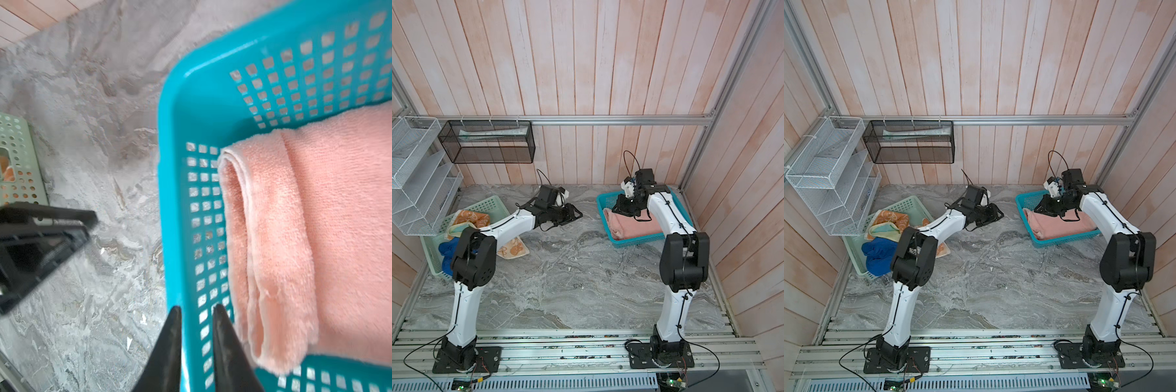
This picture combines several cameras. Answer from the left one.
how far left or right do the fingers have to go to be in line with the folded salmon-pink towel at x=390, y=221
146 mm to the right to line up with the folded salmon-pink towel at x=390, y=221.
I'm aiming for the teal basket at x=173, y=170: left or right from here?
left
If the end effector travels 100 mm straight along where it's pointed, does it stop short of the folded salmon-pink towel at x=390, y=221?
No
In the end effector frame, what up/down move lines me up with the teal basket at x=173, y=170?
Moving 33 mm up aligns it.
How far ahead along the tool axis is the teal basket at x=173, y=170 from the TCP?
Roughly 78 mm.
